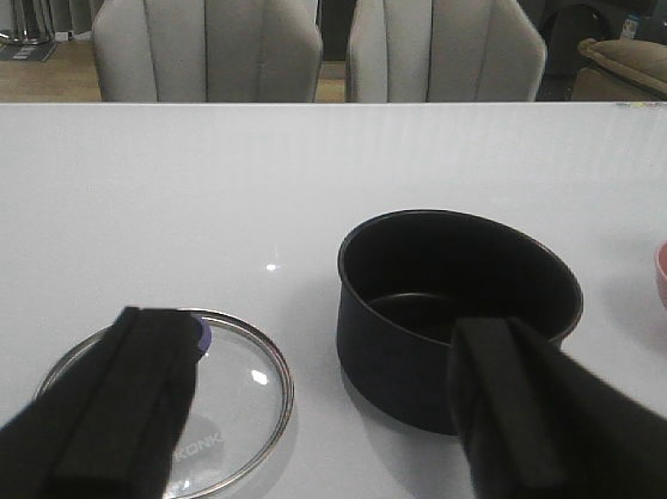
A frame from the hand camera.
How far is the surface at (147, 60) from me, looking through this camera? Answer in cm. 122.8 centimeters
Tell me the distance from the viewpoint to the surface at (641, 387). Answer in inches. 18.2 inches
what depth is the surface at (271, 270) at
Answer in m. 0.547 meters
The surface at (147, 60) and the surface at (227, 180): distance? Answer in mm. 684 millimeters
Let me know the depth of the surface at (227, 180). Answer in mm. 689 millimeters
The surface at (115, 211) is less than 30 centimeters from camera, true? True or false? false
